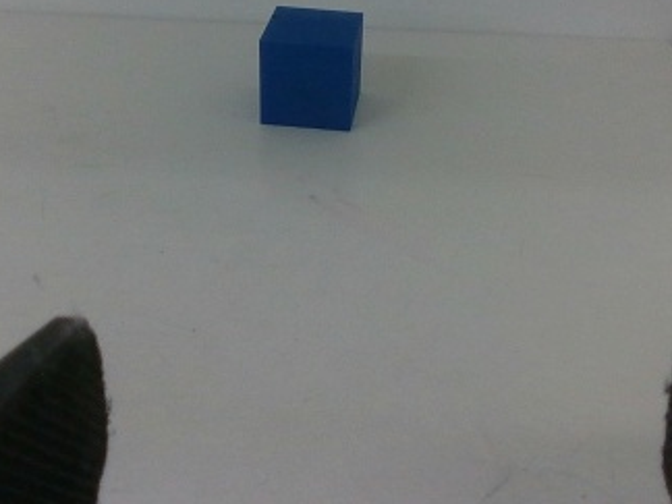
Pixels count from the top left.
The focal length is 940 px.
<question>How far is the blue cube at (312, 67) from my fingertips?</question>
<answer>~377mm.</answer>
